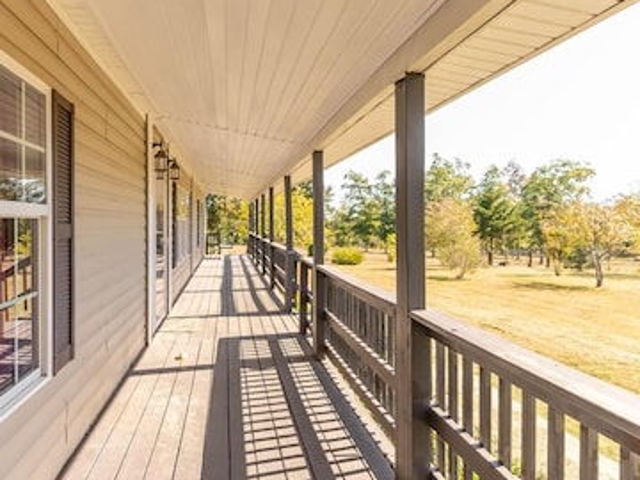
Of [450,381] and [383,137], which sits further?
[383,137]

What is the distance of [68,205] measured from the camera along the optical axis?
2862 millimetres

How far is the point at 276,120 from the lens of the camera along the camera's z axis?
4.61m

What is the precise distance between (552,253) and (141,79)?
814 cm

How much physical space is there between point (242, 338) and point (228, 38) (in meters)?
4.12

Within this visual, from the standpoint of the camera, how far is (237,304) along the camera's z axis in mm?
8391

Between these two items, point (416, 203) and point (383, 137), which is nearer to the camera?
point (416, 203)

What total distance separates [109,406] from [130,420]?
14.3 inches

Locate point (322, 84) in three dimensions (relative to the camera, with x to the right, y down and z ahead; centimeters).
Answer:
(0, -109, 341)

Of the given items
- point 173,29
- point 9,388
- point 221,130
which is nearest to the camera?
point 9,388

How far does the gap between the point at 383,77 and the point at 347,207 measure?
31.6 meters

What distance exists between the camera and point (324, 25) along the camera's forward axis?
2429 millimetres

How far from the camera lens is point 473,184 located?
14457mm

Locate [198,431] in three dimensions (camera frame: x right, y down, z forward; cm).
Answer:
(-87, 133, 340)

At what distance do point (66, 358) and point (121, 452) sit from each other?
721mm

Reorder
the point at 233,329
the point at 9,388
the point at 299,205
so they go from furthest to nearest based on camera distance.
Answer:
1. the point at 299,205
2. the point at 233,329
3. the point at 9,388

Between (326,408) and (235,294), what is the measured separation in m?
5.89

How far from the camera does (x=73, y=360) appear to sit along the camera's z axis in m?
2.94

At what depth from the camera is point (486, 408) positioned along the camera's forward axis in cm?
222

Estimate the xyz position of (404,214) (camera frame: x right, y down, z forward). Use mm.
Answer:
(432, -145, 2719)

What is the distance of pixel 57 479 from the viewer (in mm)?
2647

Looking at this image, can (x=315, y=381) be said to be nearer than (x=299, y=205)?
Yes

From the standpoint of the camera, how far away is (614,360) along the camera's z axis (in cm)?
544
